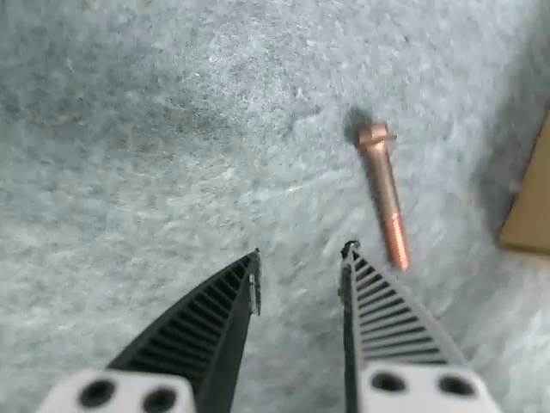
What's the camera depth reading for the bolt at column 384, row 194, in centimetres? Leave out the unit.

20

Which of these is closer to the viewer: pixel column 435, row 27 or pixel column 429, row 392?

pixel column 429, row 392

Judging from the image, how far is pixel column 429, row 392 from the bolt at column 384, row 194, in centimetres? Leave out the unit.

13

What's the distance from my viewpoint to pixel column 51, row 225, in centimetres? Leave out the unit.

17

